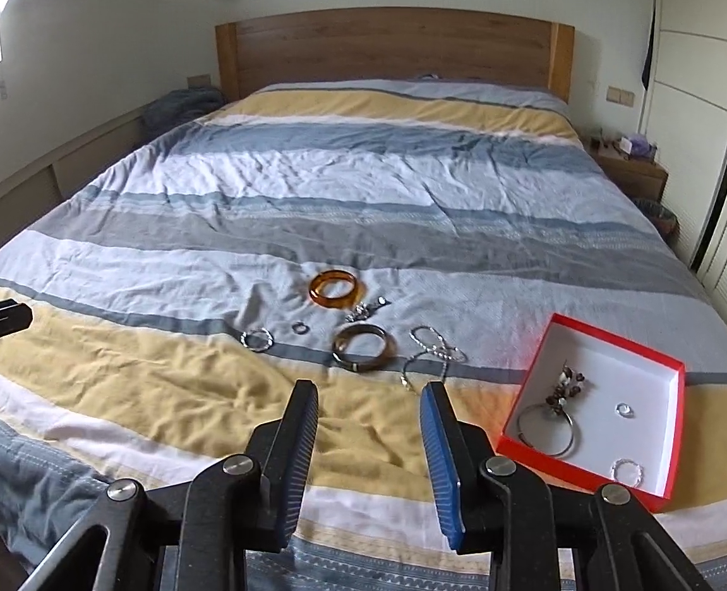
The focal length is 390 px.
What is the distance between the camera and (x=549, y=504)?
0.06 metres

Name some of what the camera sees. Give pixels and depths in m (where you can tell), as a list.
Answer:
- silver chain bracelet (433, 349)
- small silver trinket (368, 309): 0.551 m
- tiny dark ring (300, 328)
- dark brown bangle (362, 347)
- small sparkling silver ring (258, 339)
- translucent amber bangle (336, 290)

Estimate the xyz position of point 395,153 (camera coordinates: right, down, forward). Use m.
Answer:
(0.092, -0.413, 1.085)

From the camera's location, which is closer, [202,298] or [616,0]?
[202,298]

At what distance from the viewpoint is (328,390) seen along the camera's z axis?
1.462ft

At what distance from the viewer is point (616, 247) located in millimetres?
669

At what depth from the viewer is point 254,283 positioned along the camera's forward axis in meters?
0.60

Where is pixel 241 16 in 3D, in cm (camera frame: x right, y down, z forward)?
(-67.4, -152.0, 165.7)

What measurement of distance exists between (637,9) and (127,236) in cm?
243.0

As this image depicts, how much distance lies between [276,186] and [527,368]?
0.72 meters

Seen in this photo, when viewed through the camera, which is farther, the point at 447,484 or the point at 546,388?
the point at 546,388

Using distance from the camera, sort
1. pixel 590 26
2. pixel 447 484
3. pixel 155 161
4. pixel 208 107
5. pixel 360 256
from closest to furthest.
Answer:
pixel 447 484
pixel 360 256
pixel 155 161
pixel 590 26
pixel 208 107

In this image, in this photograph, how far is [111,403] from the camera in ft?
1.33

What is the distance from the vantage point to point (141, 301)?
56.7 centimetres

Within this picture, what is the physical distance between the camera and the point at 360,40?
1.64m

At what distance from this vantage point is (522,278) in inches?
23.01

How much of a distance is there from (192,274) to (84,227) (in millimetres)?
464

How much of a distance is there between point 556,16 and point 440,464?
216.2cm
